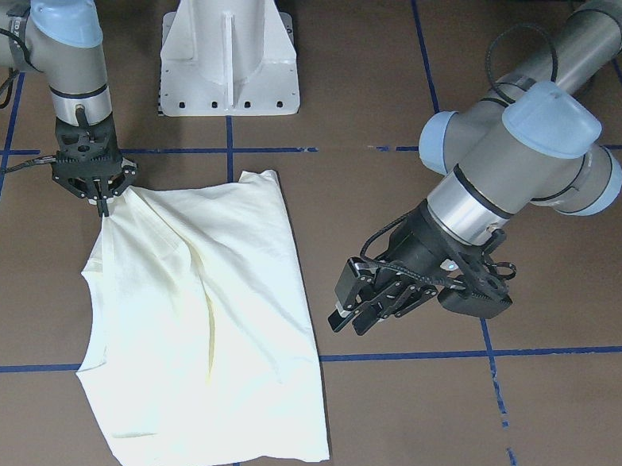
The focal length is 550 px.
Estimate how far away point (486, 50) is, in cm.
113.8
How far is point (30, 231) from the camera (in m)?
0.91
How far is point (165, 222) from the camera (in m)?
0.89
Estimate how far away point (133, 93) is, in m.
1.05
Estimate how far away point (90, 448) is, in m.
0.77
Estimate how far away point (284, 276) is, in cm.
87.9
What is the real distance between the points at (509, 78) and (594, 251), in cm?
42.1
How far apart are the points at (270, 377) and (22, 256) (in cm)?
45.0
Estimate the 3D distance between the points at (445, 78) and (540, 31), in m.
0.26
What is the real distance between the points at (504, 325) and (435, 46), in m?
0.61
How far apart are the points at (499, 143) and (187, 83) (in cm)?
70.3
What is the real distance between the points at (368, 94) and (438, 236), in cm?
62.4
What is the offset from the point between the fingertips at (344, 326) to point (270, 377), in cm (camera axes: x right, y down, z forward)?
-9.1, 8.2, 12.4
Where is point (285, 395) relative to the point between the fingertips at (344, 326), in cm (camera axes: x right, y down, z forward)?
-6.9, 10.9, 12.4
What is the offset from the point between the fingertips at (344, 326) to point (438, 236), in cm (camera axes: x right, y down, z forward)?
7.5, -9.7, -13.1
